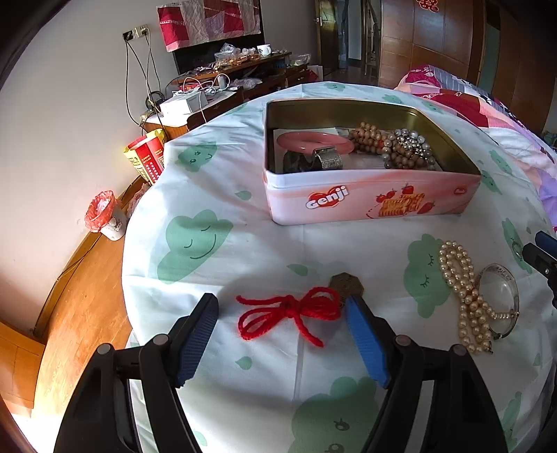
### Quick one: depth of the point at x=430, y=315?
10.9 centimeters.

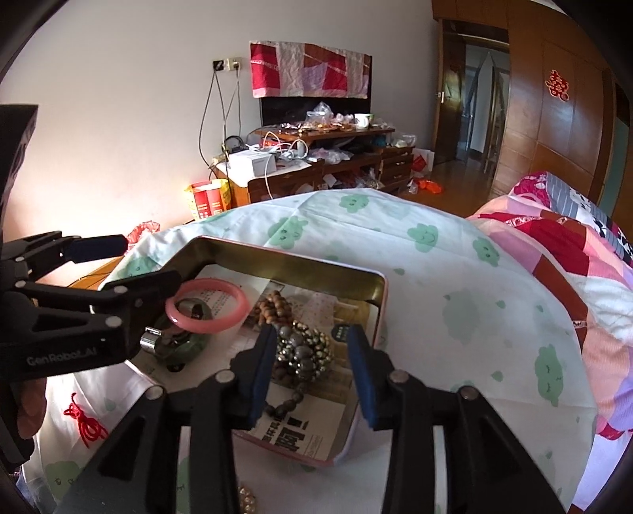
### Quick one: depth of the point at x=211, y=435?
5.0 centimeters.

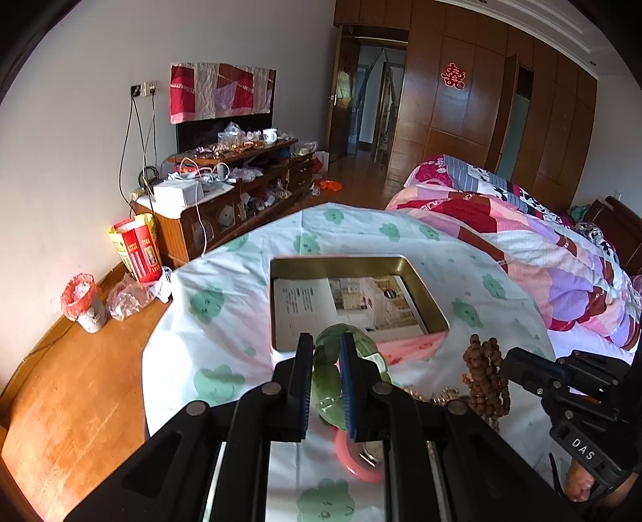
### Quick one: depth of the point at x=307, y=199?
208.8 centimeters.

